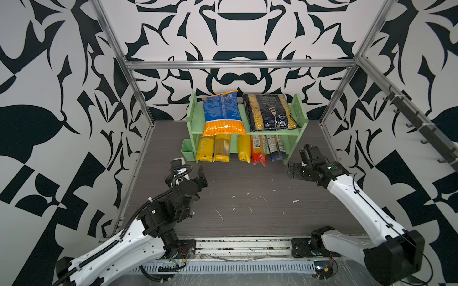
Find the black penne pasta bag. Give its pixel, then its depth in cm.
(271, 111), 80.4 cm
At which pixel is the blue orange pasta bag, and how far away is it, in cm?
(222, 116), 78.8 cm
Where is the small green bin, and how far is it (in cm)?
(187, 149), 105.1 cm
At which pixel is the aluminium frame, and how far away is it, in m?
(422, 125), 0.596 m
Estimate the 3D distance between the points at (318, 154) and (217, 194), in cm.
51.7
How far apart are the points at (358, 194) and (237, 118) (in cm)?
51.0
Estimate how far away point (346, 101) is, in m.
1.045
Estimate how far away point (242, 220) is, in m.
0.830
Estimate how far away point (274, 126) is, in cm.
78.2
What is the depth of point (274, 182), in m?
0.948
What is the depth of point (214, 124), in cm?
77.4
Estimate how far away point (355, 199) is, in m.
0.475
